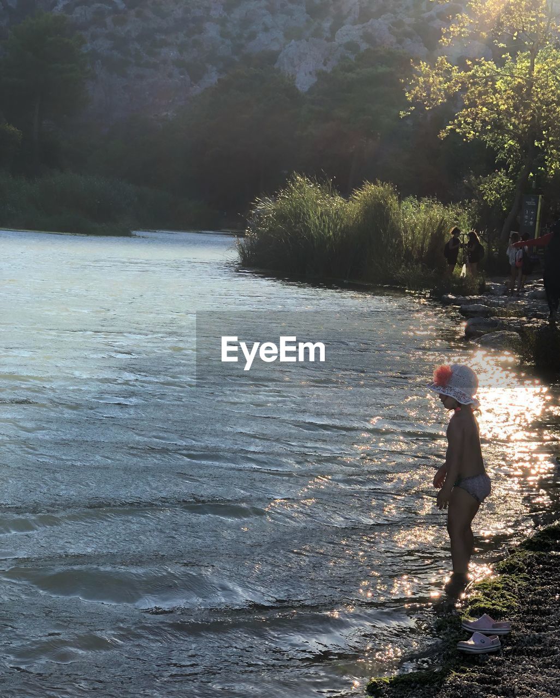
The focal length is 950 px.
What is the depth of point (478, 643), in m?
4.137
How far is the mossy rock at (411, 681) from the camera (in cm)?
393.0
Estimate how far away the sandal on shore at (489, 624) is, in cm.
427.7
